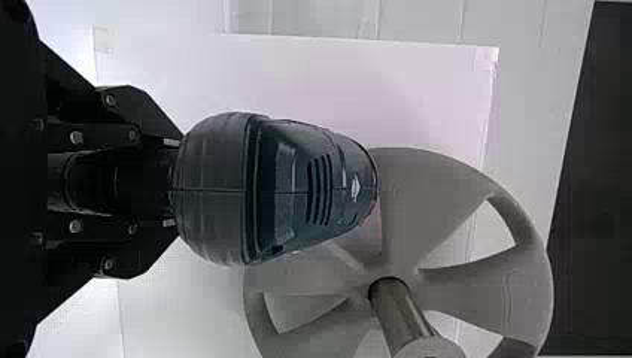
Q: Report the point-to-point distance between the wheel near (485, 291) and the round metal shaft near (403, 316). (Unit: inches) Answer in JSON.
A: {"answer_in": 3.4}
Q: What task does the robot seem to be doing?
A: Working on a spoked wheel
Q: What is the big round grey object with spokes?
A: It is a grey spoked wheel, like a handwheel.
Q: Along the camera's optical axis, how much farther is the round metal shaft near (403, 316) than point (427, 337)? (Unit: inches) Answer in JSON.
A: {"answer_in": 1.6}
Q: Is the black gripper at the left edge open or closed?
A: Closed or nearly closed
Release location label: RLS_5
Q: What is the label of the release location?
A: RLS_5
